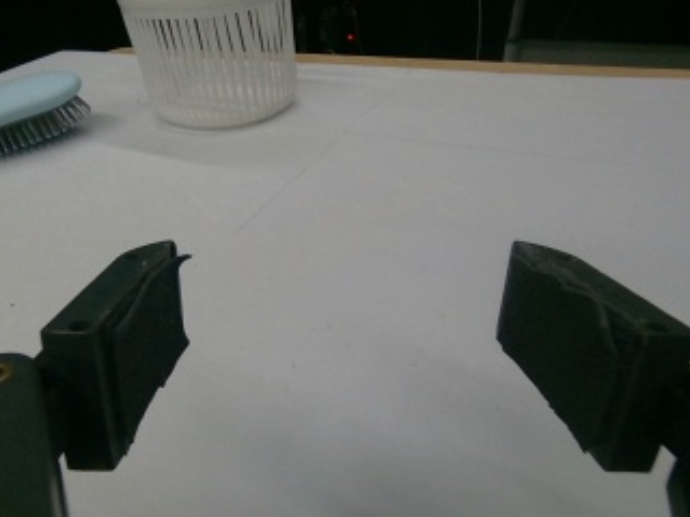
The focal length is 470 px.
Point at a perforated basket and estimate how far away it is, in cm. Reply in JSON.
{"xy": [214, 46], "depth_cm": 31.9}
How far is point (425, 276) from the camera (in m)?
0.205
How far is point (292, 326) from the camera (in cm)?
19.0
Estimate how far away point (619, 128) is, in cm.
29.7
